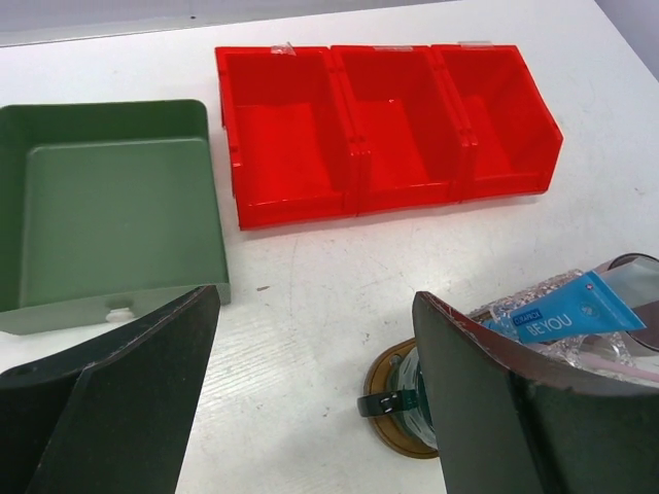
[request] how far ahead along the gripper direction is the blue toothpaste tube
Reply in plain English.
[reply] Along the tool axis, the blue toothpaste tube sits beyond the tool tip by 65 millimetres.
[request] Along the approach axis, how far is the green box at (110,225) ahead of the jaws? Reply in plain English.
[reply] In the gripper's forward direction, the gap from the tips to the green box measures 182 millimetres.
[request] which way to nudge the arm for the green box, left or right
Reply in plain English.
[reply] The green box lies to the gripper's left.
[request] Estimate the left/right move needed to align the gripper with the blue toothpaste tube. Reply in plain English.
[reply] The side offset from the fingertips to the blue toothpaste tube works out to 179 millimetres right.
